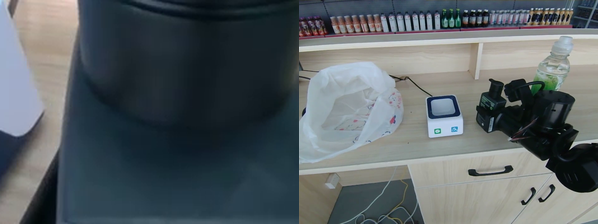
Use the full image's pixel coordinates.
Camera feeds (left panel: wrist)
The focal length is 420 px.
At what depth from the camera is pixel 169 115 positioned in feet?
0.202

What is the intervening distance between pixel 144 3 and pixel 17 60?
0.130m

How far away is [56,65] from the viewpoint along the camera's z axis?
9.57 inches

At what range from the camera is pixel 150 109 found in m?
0.062

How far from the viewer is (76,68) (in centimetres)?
7.2

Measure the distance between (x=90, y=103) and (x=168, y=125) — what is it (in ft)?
0.042

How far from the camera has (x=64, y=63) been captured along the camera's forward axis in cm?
24.5

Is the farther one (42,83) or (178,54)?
(42,83)

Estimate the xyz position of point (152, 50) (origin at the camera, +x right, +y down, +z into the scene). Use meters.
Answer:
(0.000, -0.008, 0.056)

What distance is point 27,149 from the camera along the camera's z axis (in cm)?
19.1

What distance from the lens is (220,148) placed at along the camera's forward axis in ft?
0.200

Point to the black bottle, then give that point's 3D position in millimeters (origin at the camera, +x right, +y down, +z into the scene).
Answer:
(201,181), at (7, 10, 57)

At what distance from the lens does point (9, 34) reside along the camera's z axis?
6.49 inches

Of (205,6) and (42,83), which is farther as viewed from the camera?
(42,83)

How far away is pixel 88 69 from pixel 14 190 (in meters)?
0.125

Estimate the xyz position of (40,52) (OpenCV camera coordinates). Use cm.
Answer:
(-6.7, -3.5, 25.4)
